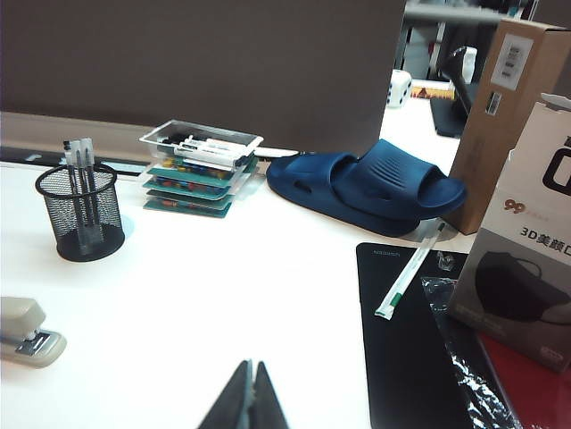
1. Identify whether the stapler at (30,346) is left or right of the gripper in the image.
Left
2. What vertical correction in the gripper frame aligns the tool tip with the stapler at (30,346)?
23.5 centimetres down
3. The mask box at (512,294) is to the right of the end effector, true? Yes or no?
Yes
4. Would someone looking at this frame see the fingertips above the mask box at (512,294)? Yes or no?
No
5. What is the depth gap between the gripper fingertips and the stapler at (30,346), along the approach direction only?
Approx. 20.2 centimetres
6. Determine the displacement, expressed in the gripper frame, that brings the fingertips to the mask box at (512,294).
22.6 centimetres right; 20.1 centimetres down; 24.8 centimetres forward
